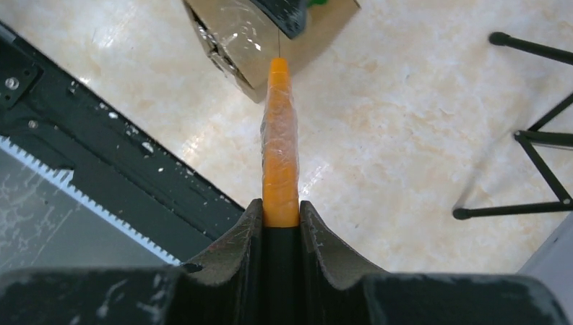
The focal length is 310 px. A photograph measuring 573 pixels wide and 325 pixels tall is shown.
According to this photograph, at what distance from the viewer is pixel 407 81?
1.502 feet

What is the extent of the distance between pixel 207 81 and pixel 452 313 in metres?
0.439

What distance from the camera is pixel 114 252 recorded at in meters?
0.450

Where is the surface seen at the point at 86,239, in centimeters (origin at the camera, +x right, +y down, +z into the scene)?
(-28.3, 10.9, 44.4)

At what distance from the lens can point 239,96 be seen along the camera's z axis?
439 millimetres

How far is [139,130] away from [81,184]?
108mm

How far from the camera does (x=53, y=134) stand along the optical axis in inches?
16.46

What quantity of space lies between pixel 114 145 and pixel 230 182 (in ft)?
0.546

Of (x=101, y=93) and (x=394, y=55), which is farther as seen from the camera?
(x=394, y=55)

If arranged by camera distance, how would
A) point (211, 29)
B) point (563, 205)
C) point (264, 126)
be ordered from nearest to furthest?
point (264, 126)
point (211, 29)
point (563, 205)

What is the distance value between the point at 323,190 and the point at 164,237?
0.242m

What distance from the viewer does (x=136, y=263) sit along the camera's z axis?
45.6 cm

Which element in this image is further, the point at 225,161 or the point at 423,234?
the point at 423,234

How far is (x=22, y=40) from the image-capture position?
1.323 feet

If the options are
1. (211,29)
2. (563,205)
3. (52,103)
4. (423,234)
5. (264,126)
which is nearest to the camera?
(264,126)

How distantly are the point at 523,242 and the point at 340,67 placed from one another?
43.1 centimetres

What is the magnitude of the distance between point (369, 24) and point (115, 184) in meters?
0.421

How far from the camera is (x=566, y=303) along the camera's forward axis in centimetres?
49.2

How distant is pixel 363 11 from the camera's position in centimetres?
43.6

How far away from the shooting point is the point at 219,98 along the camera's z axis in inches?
17.20

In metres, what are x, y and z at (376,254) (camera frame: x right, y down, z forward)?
(0.143, 0.147, 0.496)

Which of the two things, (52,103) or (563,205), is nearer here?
(563,205)

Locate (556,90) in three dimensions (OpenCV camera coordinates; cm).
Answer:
(43.0, -11.4, 48.3)
